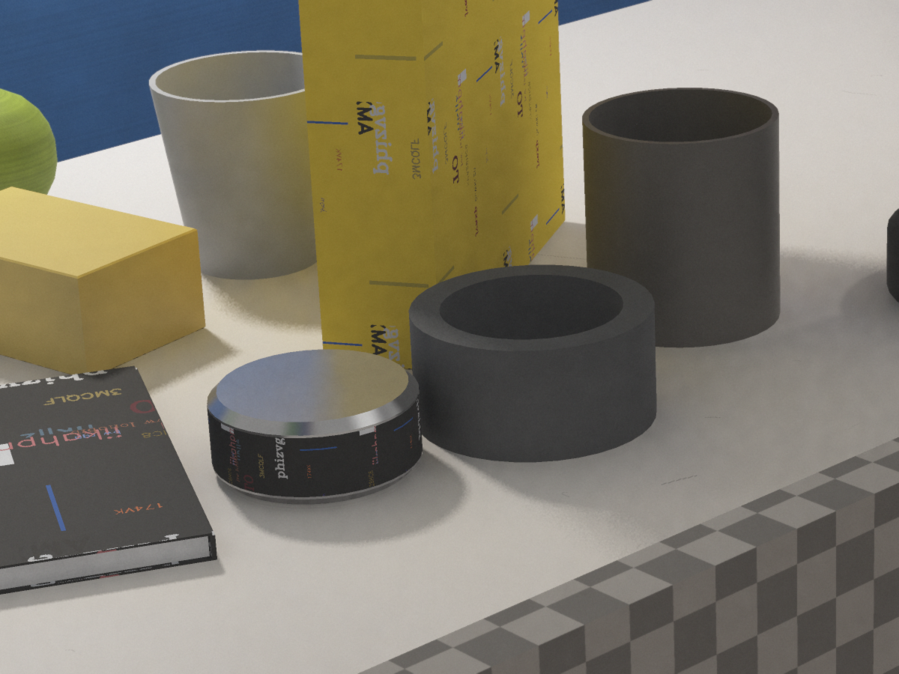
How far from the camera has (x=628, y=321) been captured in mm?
1108

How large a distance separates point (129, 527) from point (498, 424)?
158 mm

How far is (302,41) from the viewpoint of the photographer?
3.803 feet

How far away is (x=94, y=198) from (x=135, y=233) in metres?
0.217

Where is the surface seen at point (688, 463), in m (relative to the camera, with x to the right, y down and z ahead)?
(0.095, 0.051, 1.092)

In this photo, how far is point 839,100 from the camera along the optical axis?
61.14 inches

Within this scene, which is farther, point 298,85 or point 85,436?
point 298,85

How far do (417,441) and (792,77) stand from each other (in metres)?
0.584

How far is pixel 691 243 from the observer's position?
3.909 ft

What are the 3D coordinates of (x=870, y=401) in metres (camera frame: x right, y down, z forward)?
(0.175, 0.027, 1.142)

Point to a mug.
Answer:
(688, 207)

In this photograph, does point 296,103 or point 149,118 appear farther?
point 149,118

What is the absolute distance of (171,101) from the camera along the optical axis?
1288 millimetres

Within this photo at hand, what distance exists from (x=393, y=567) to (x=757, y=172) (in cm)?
28.2

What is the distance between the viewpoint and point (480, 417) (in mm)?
1099

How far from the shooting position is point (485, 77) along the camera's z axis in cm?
123.1

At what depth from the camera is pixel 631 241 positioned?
3.936ft

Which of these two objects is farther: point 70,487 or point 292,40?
point 292,40
